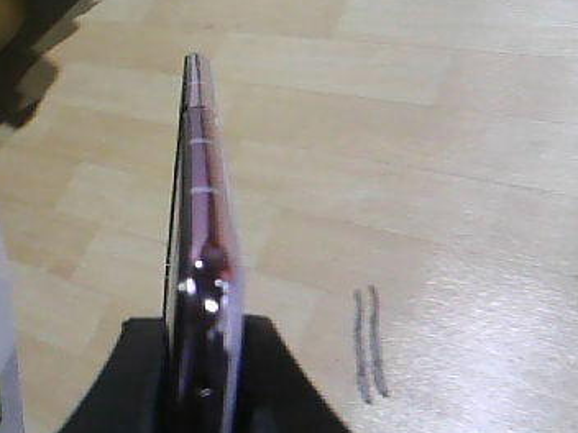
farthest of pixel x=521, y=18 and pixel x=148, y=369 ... pixel x=521, y=18
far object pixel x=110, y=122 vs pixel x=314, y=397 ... pixel x=110, y=122
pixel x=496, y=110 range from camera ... 1.4 m
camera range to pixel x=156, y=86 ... 1.7 m
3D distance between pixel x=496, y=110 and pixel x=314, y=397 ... 1.3 m
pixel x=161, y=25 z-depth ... 1.8 m
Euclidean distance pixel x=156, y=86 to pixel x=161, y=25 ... 0.2 m
